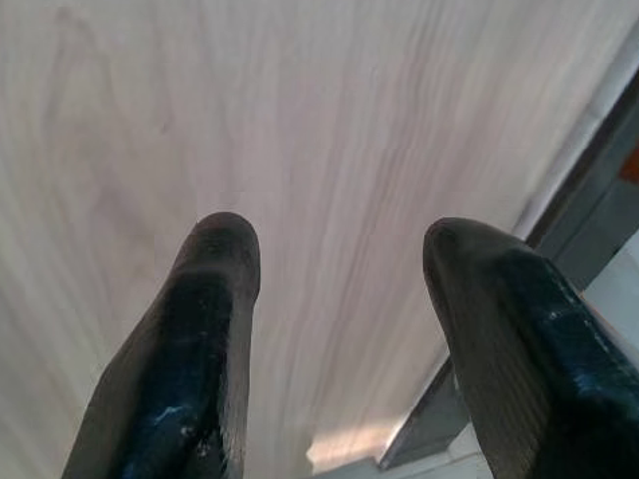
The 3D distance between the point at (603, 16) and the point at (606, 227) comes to 0.21 meters.
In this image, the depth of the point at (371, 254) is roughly 0.34 meters.
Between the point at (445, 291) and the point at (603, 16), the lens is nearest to the point at (445, 291).
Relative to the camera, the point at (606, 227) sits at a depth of 0.42 meters.
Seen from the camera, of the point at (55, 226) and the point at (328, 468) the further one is the point at (328, 468).
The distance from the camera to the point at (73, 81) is 0.18 meters.
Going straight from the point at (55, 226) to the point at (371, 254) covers 0.18 meters.
